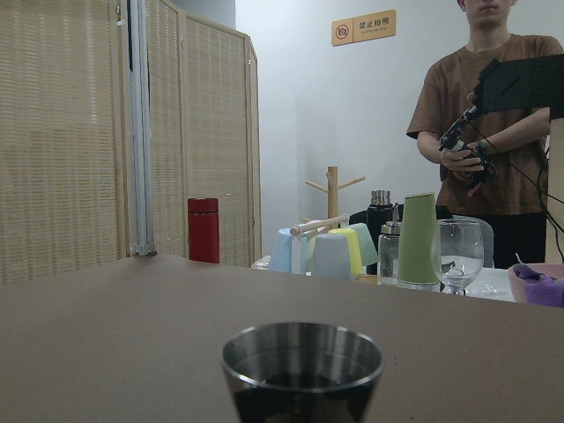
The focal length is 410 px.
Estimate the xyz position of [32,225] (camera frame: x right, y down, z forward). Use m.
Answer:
(-0.699, 0.031, 1.142)

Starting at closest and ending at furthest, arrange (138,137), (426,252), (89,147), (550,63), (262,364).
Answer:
(262,364) < (426,252) < (138,137) < (550,63) < (89,147)

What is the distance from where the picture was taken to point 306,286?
606mm

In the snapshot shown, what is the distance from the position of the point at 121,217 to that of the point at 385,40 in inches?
75.21

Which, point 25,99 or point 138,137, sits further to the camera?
point 25,99

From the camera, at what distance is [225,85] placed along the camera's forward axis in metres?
1.861

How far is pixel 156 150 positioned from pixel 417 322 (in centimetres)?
128.8

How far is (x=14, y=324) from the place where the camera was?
18.42 inches

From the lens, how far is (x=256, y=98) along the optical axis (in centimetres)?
209.4

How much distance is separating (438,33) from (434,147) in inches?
46.67

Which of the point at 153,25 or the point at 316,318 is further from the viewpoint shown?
the point at 153,25

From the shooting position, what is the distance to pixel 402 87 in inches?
95.97

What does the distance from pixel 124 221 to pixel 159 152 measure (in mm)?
321

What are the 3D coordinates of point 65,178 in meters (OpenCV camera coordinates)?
(-0.639, -0.105, 1.206)

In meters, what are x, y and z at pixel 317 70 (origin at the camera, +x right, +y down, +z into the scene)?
(0.228, -0.936, 2.667)

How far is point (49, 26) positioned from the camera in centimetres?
115.1

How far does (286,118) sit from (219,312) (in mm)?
2419

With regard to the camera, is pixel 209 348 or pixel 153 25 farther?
pixel 153 25

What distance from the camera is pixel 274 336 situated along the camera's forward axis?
0.141m

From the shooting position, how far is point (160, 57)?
1534 mm

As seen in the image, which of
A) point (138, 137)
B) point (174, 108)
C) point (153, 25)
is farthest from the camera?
point (174, 108)

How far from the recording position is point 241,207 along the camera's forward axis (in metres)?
1.969

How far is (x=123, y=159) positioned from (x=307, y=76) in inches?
66.41
